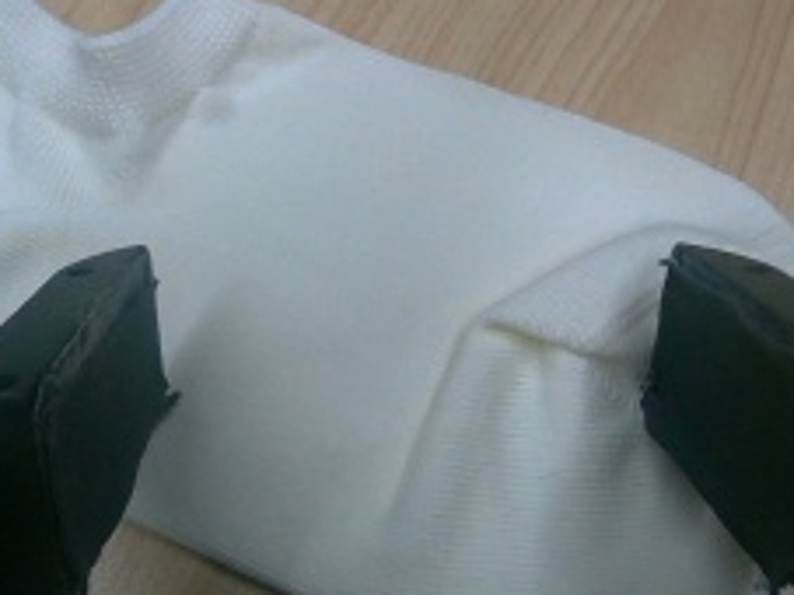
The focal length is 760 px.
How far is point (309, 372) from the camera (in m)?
0.098
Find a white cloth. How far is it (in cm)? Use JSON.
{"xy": [403, 229], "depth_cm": 10.5}
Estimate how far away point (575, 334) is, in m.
0.097
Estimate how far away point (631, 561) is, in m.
0.087
